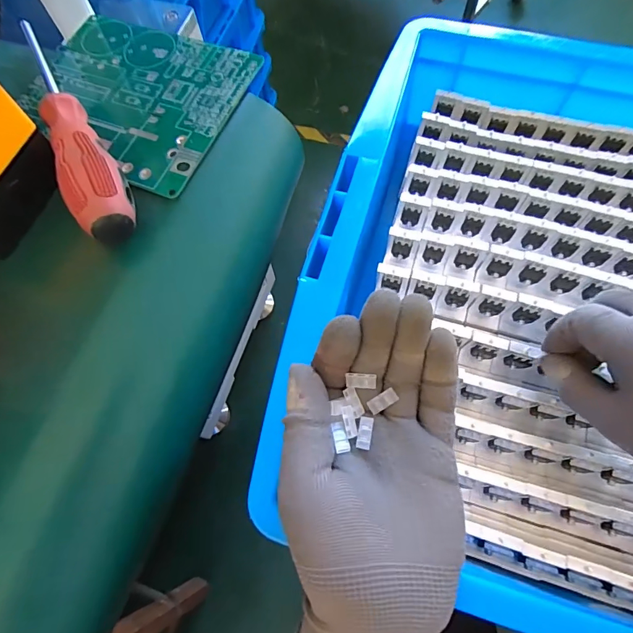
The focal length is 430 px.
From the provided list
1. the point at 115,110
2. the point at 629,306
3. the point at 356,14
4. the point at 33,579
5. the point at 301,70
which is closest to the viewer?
the point at 33,579

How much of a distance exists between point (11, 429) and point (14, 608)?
0.083m

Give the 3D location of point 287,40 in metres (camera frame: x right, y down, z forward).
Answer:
(-0.110, -1.066, 1.635)

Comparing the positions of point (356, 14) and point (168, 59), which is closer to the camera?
point (168, 59)

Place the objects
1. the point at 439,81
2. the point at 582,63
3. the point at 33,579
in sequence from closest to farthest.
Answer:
the point at 33,579, the point at 582,63, the point at 439,81

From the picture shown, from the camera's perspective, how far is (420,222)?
371 millimetres

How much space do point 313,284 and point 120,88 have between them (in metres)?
0.184

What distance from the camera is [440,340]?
0.222m

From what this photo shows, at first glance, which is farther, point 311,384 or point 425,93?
point 425,93

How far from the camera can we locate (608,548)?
0.289m

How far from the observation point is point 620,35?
5.005 feet

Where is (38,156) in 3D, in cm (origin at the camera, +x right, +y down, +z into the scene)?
(-15.4, -8.9, 23.5)

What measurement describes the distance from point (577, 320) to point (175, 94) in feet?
0.945

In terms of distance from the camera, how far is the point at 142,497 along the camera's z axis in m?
0.239

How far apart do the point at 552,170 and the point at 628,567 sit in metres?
0.298

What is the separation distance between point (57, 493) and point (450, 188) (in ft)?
1.164

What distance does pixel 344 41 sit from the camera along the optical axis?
157.8 centimetres

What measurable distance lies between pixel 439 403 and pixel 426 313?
50 millimetres

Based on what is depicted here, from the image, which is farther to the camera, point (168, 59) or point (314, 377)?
point (168, 59)

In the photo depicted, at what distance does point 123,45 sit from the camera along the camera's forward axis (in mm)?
297

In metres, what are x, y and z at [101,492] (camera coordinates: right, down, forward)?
(-0.114, 0.094, 0.226)

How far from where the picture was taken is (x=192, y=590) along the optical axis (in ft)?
2.865

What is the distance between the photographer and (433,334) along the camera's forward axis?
0.222 meters
